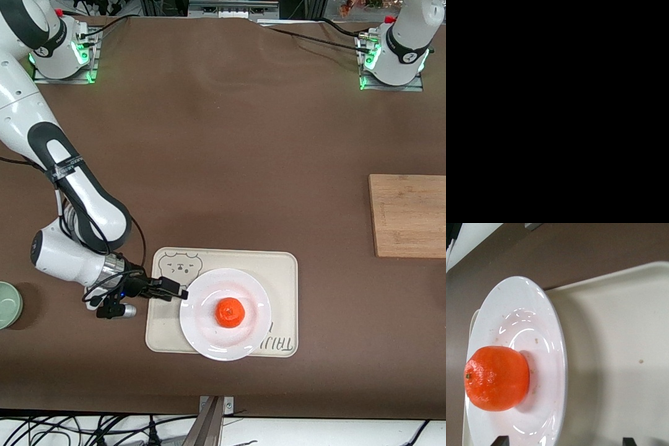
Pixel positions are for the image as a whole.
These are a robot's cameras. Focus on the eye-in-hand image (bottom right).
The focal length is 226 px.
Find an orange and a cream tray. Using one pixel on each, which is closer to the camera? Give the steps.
Orange: pixel (496, 378), depth ≈ 22.6 cm
Cream tray: pixel (639, 339), depth ≈ 16.9 cm
Comparison: 16.9 < 22.6
Closer to the camera: cream tray
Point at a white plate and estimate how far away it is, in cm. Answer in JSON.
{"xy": [520, 321], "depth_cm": 26.5}
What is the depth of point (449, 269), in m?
0.541
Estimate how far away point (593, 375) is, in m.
0.199
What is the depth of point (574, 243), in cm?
23.2
